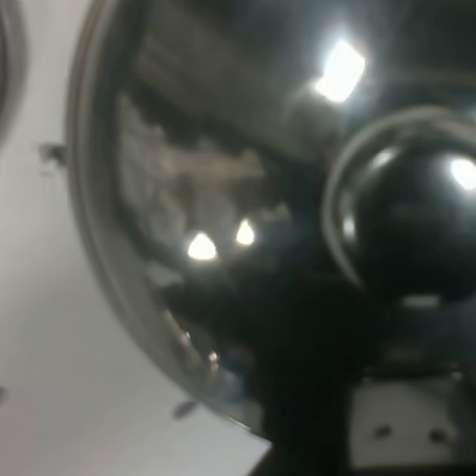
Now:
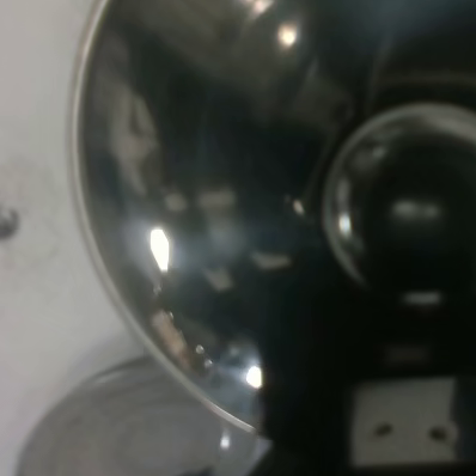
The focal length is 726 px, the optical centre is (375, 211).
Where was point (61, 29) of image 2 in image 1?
out of view
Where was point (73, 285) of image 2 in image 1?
out of view
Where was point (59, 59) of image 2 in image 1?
out of view
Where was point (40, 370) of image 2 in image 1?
out of view
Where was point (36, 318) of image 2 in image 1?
out of view
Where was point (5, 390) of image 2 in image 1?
out of view
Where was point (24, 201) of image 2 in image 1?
out of view
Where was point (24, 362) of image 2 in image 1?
out of view
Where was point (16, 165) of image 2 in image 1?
out of view
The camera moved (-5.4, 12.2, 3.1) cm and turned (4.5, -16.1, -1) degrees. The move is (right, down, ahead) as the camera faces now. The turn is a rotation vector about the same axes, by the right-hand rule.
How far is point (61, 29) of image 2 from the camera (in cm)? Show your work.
In image 1: out of view, so can't triangulate
Depth by eye ~ 19.2 cm
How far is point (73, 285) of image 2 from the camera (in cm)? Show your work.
In image 1: out of view, so can't triangulate
Depth by eye ~ 23.1 cm
